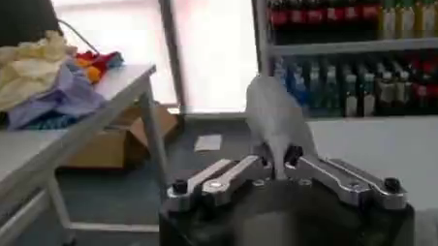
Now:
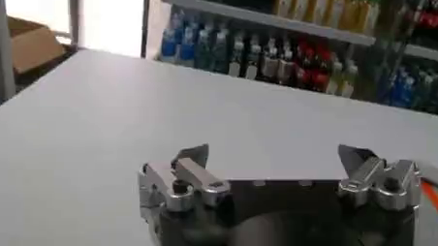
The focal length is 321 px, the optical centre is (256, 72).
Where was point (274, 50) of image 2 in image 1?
[388, 74]
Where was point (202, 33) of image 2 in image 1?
[312, 75]
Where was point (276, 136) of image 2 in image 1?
out of view
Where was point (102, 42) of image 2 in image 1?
[206, 104]
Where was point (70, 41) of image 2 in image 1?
[179, 109]
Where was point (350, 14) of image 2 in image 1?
out of view
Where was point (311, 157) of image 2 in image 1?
out of view
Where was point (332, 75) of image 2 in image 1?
out of view
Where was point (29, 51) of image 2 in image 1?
hidden
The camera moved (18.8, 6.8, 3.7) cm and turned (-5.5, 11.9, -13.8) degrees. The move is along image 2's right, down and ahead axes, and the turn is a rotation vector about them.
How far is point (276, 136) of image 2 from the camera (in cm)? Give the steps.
In image 1: out of view, so can't triangulate
Depth ≈ 43.4 cm
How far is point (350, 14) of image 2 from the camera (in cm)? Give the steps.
In image 1: out of view, so can't triangulate
Depth ≈ 130.2 cm
